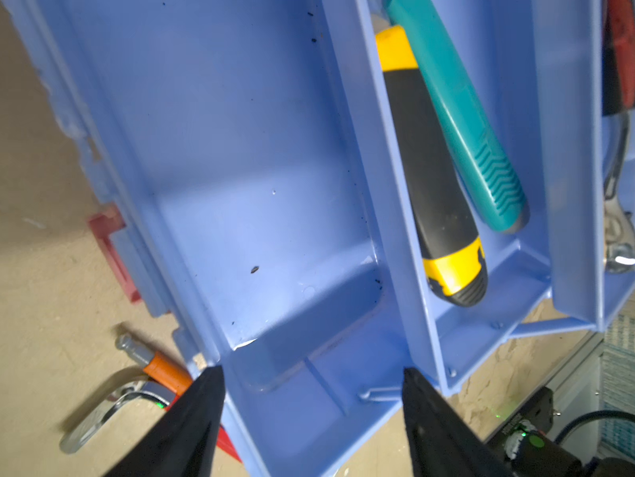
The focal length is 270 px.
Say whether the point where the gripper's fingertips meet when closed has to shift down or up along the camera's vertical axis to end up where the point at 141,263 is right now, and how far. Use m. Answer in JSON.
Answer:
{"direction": "up", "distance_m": 0.040}

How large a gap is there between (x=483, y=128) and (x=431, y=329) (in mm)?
103

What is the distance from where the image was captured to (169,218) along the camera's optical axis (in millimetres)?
154

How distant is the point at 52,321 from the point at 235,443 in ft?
0.379

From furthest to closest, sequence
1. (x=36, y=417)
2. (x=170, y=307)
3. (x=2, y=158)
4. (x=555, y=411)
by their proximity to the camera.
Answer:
(x=555, y=411), (x=36, y=417), (x=2, y=158), (x=170, y=307)

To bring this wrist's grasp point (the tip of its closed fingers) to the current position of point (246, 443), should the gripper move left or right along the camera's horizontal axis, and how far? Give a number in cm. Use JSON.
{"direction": "left", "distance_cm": 2.8}

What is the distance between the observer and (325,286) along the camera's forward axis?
0.679 feet

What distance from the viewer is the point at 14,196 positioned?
12.5cm

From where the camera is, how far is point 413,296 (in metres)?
0.128

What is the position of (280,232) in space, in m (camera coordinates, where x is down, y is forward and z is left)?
(-0.004, 0.185, 0.026)

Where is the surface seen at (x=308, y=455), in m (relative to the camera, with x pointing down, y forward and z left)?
(0.103, 0.138, 0.005)

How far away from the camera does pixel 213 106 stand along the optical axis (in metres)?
0.155

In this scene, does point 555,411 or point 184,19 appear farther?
point 555,411

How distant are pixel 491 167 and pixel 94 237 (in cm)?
22.1

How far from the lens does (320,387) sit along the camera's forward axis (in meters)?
0.171

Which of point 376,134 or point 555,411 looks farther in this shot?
point 555,411

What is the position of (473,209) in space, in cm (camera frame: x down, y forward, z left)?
(-1.7, 16.5, -9.5)

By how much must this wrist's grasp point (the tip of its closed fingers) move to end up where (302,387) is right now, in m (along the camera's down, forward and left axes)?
(0.042, 0.079, 0.007)

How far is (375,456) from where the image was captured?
0.888 feet

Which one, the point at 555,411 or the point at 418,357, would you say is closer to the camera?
the point at 418,357

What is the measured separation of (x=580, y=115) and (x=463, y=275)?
84mm

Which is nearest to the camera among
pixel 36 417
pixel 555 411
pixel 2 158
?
pixel 2 158

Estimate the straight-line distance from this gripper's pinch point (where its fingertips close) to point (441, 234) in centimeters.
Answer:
9.0

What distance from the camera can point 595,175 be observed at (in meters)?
0.126

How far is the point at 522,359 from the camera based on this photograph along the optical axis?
38.9 cm

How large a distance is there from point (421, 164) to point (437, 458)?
10.2 cm

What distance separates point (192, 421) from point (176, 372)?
0.109 metres
